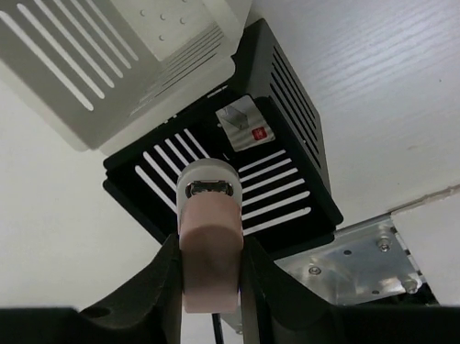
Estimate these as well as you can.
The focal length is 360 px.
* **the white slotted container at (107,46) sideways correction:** 5.6 cm left
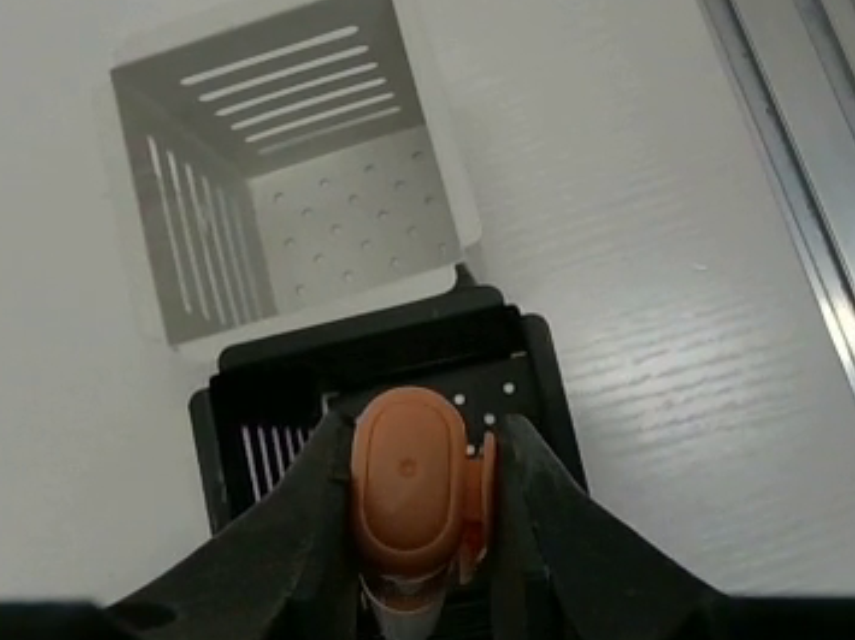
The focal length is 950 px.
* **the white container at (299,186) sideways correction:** 4.6 cm left
